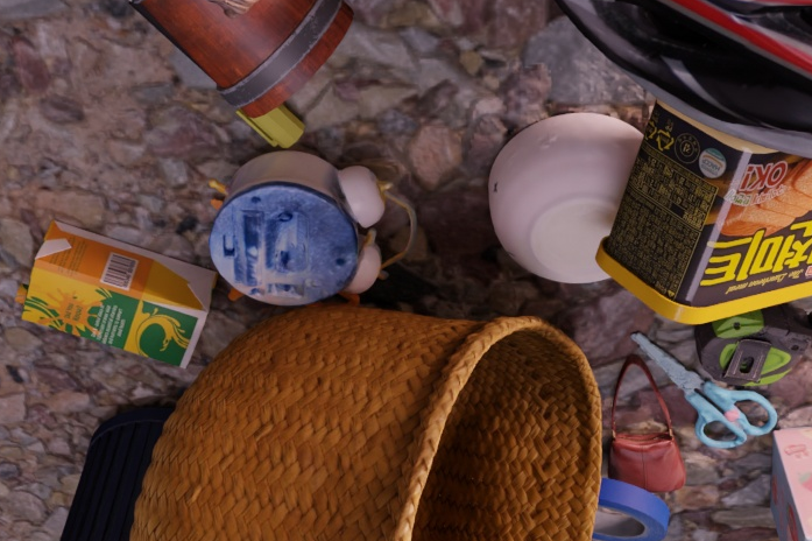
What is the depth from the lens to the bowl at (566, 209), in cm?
62.7
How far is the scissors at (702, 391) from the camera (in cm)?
74.2
